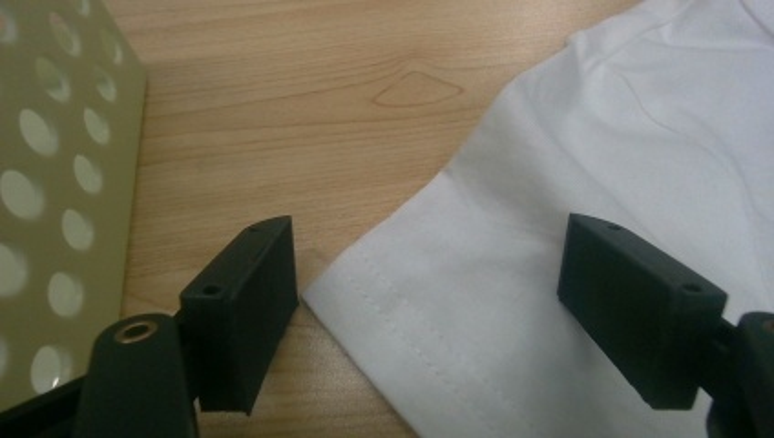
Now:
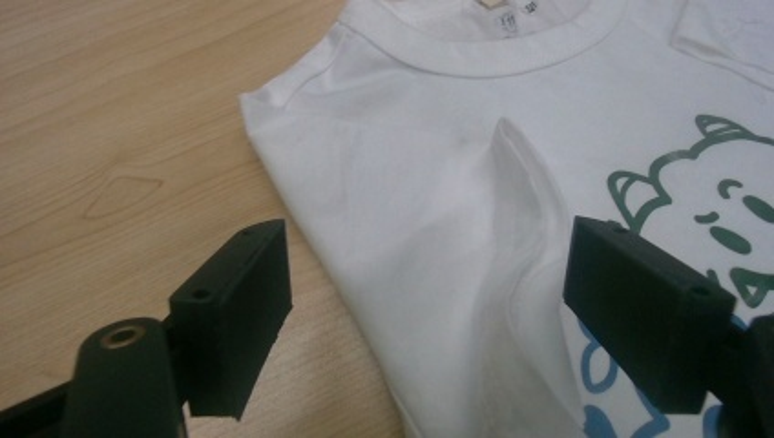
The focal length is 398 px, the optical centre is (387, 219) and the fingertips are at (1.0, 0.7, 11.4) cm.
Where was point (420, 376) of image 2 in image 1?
out of view
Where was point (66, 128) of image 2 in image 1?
[364, 11]
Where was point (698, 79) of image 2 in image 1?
out of view
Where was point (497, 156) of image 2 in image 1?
out of view
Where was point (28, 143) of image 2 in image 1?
[324, 15]
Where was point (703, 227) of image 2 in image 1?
out of view
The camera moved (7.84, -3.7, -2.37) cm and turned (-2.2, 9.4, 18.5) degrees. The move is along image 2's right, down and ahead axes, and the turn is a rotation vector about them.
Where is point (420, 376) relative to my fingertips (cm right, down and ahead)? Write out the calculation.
Match in image 1: out of view, so can't triangulate
Depth ≈ 12.9 cm
Right of the camera = (x − centre x) × depth ÷ focal length = (420 − 387) × 12.9 ÷ 398 = 1.1 cm
Down from the camera = (y − centre y) × depth ÷ focal length = (376 − 219) × 12.9 ÷ 398 = 5.1 cm
Offset = (right, down, depth) − fingertips = (1.1, 5.1, 12.9) − (1.0, 0.7, 11.4) = (0.1, 4.4, 1.5) cm
Is that point where the fingertips would close? no
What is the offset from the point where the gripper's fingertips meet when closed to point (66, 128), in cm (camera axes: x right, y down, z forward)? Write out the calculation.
Match in image 1: (364, 11)
Lens distortion: small
Without the rotation = (364, 11) rotated by (2.2, -9.4, -18.5) degrees = (225, 13)
Disparity in x = 225 − 66 = 159 px
Pixels from centre = 225 − 387 = -162 px
Depth = (focal length × move right − pixels from centre × move ahead) ÷ disparity = (398 × 7.84 − (-162) × (-2.37)) ÷ 159 = (3120.32 − 383.94) ÷ 159 = 2736.38 ÷ 159 = 17.2 cm
Right of the camera ≈ -14.1 cm
Down from the camera ≈ -4.0 cm
Offset = (right, down, depth) − fingertips = (-14.1, -4.0, 17.2) − (1.0, 0.7, 11.4) = (-15.1, -4.7, 5.8) cm
Is that point where the fingertips would close? no
